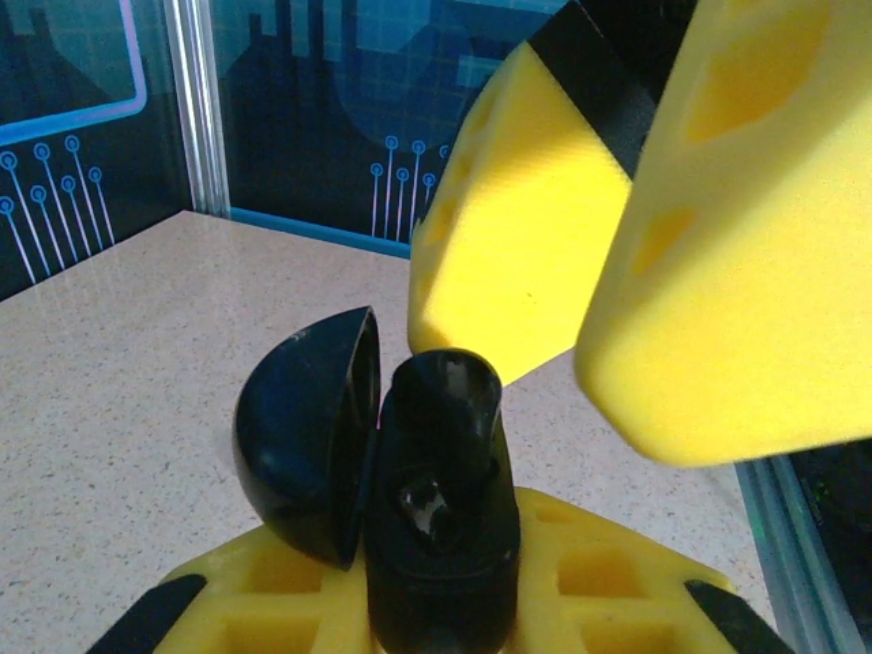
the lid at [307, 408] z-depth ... 2.6 inches
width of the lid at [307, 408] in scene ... 0.8 inches
